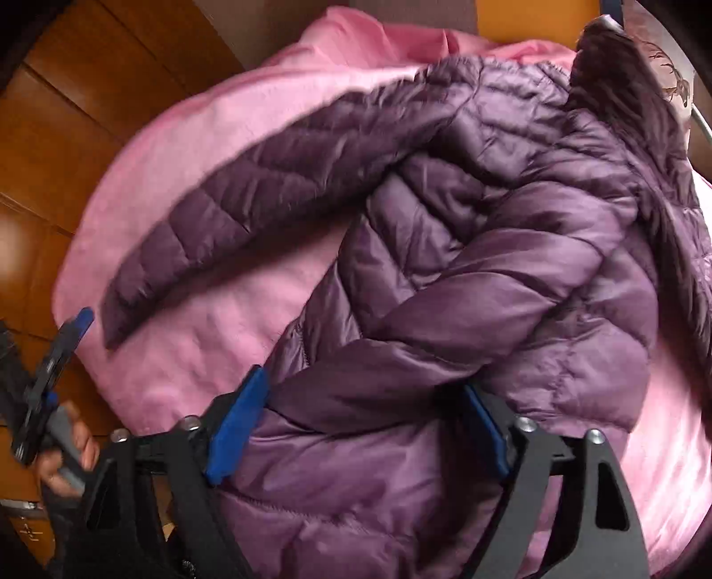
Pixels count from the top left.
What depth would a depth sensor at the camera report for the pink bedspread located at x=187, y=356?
22.7 centimeters

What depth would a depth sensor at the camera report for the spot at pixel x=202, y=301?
23.5 centimeters

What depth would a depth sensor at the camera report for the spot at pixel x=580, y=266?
9.3 centimeters

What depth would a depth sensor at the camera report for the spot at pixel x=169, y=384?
23.2 centimeters

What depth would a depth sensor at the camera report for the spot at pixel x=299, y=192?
18.9 centimeters

